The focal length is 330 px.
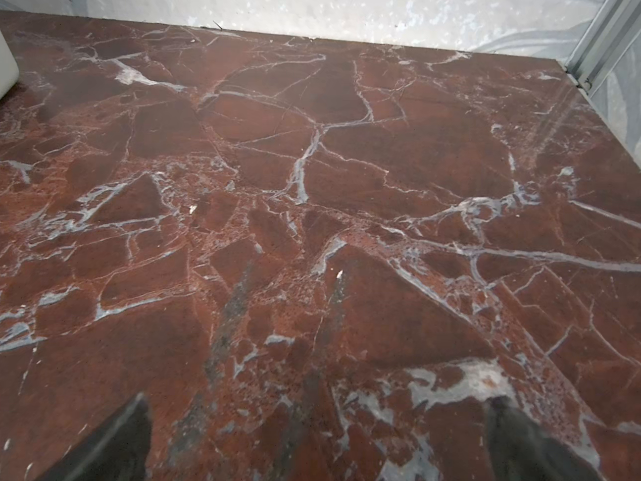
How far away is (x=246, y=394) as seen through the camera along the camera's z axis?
0.517ft

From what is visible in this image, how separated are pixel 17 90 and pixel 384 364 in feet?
1.13

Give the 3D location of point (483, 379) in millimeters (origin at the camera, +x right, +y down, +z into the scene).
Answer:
(80, 64, 171)

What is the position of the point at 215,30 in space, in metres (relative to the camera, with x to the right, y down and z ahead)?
(-0.114, -0.212, 0.345)

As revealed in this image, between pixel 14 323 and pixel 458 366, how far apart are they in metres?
0.22

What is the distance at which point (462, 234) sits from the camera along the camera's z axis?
0.724ft

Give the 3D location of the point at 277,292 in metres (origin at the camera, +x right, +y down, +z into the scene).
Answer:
(-0.024, 0.027, 0.187)

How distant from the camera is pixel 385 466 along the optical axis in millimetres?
148

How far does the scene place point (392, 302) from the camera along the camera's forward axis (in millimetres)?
189

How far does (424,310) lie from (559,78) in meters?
0.32

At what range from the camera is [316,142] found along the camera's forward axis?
260mm

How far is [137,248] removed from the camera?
0.19 metres

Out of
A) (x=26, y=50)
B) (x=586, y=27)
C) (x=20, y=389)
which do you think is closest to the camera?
(x=20, y=389)

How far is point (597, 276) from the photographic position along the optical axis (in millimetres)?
212

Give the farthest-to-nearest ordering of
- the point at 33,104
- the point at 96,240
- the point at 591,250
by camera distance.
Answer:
the point at 33,104 → the point at 591,250 → the point at 96,240

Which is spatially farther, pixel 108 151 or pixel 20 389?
pixel 108 151

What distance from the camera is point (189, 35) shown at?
1.102 ft

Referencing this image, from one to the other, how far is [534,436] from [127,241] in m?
0.20

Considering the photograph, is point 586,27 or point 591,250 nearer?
point 591,250

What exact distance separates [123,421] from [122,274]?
0.393 ft

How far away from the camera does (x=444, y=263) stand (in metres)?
0.21

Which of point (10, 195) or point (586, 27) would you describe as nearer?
point (10, 195)

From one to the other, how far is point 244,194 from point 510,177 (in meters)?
0.20
